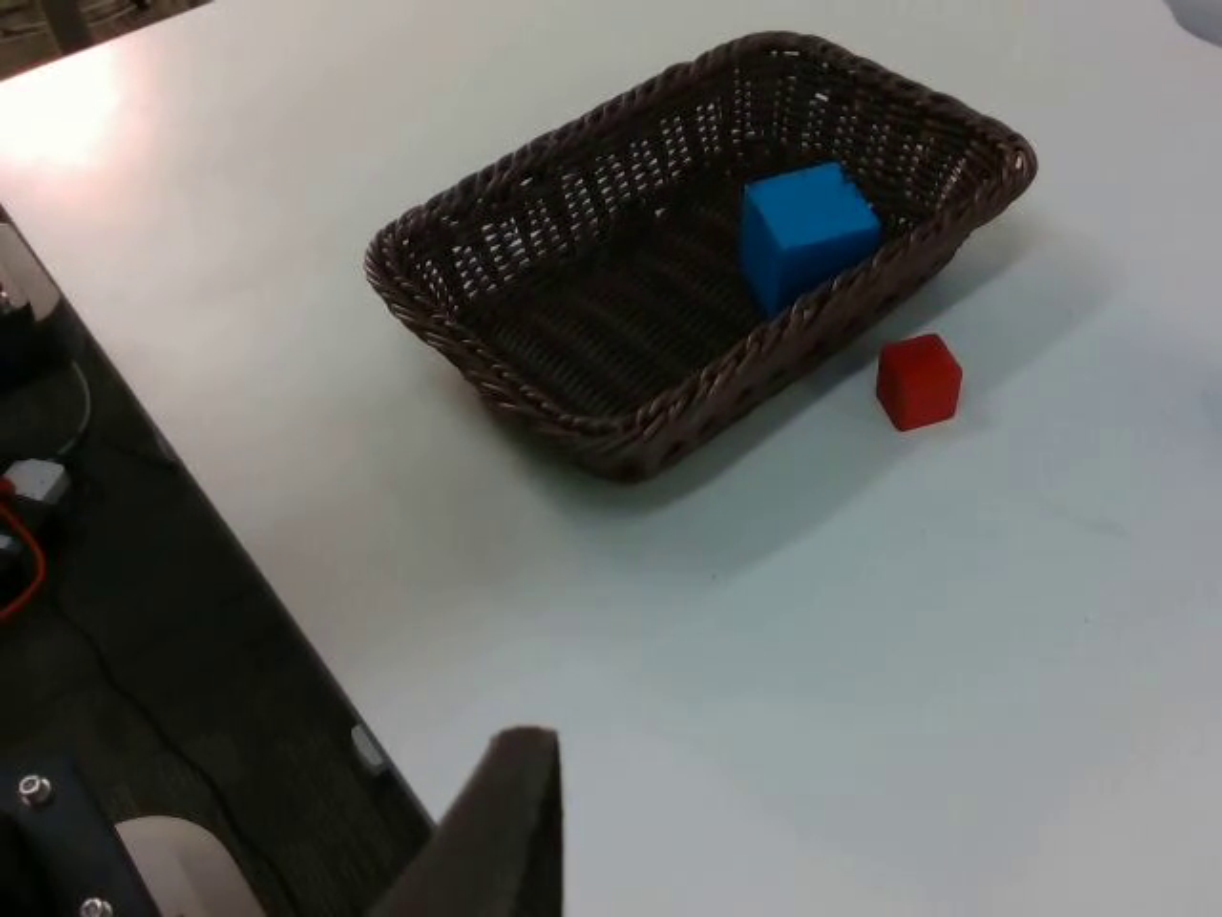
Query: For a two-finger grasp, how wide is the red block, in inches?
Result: 1.5
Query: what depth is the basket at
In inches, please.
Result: 18.7
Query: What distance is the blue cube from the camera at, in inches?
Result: 21.1
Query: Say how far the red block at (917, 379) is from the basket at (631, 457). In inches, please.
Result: 5.5
